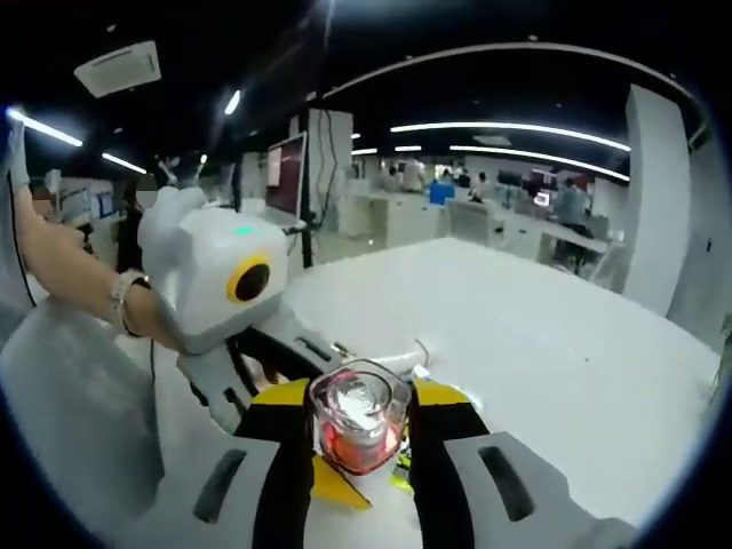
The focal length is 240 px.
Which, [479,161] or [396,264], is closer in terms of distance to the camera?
[396,264]

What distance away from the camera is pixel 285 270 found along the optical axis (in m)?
0.14

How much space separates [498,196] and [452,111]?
1930mm

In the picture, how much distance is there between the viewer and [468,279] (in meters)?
0.64

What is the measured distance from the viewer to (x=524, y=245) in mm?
1857

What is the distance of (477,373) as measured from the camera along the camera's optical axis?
310 mm

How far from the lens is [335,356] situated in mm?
166

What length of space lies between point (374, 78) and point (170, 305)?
4093 mm

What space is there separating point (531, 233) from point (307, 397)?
2346mm

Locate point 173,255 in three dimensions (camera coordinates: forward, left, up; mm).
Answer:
(90, 90, 10)

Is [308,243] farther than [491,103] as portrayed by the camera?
No

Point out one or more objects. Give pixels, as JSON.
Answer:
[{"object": "bracelet", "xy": [119, 300]}]

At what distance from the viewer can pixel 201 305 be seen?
0.09 m

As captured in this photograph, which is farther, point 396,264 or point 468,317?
point 396,264

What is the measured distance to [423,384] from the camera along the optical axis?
0.10m

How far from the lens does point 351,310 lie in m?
0.48

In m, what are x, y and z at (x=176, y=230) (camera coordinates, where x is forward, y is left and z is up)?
(0.089, 0.087, 0.021)

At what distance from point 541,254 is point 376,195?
2431mm
